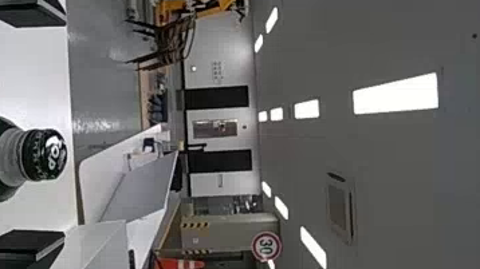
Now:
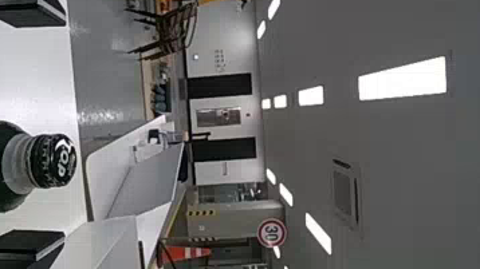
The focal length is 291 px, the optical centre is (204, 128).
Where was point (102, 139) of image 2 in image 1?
[97, 147]
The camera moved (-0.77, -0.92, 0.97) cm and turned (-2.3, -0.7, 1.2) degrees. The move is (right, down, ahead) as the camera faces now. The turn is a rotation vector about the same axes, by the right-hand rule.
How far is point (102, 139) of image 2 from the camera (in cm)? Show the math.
Match in image 1: (97, 147)
Lens distortion: small
Without the rotation = (97, 147) rotated by (2.3, 0.7, -1.2) degrees = (102, 137)
Shift in y = 137 - 139 = -2 px, too small to triangulate
Estimated depth ≈ 259.9 cm
